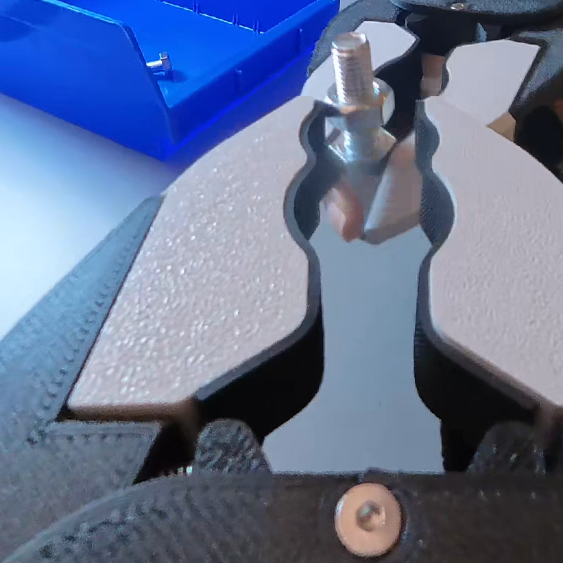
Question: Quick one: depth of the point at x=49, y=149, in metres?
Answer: 0.377

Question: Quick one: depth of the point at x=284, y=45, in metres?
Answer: 0.389

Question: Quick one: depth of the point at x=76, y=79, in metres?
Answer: 0.345

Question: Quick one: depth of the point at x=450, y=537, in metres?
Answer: 0.054

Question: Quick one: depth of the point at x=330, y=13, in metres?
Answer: 0.419

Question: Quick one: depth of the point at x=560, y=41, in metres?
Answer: 0.164

